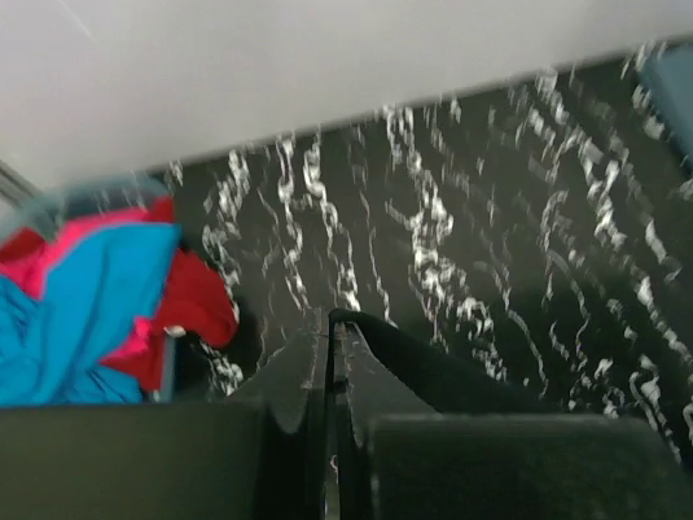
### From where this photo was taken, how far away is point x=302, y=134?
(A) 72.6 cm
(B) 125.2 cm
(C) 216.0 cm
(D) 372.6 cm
(A) 72.6 cm

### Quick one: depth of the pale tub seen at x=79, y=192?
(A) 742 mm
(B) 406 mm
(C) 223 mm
(A) 742 mm

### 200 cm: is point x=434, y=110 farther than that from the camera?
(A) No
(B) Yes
(A) No

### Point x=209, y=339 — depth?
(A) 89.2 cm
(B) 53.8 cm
(B) 53.8 cm

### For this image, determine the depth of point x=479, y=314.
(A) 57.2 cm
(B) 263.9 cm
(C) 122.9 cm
(A) 57.2 cm

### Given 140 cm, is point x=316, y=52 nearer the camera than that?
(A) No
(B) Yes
(B) Yes

